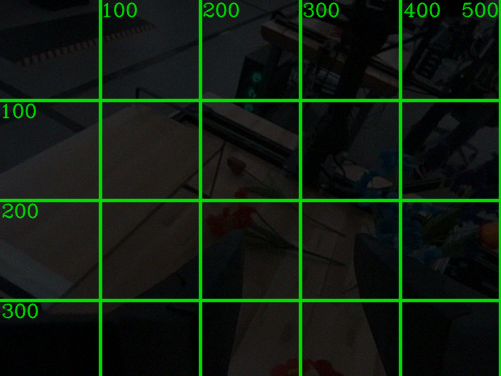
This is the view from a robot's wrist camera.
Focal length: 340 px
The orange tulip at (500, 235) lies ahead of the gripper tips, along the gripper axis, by 288 mm.
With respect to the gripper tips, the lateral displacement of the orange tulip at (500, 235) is 279 mm right.
